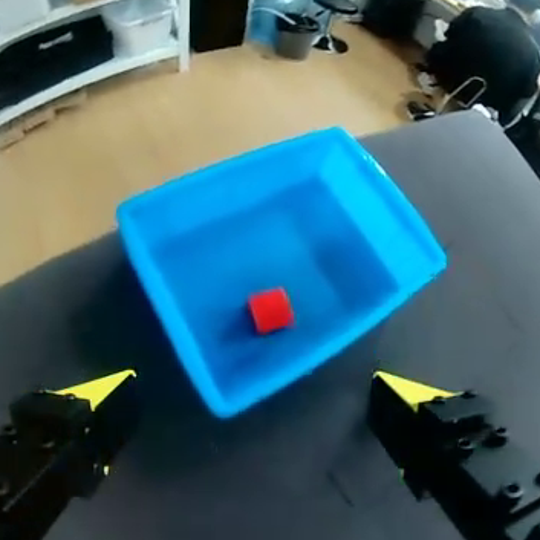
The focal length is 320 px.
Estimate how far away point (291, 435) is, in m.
0.24
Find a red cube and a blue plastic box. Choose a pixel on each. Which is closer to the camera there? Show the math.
Red cube: at (271, 309), depth ~ 24.5 cm
Blue plastic box: at (302, 214), depth ~ 32.2 cm
Comparison: 24.5 < 32.2
Answer: red cube
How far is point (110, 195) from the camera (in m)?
1.11
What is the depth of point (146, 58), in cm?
132.0
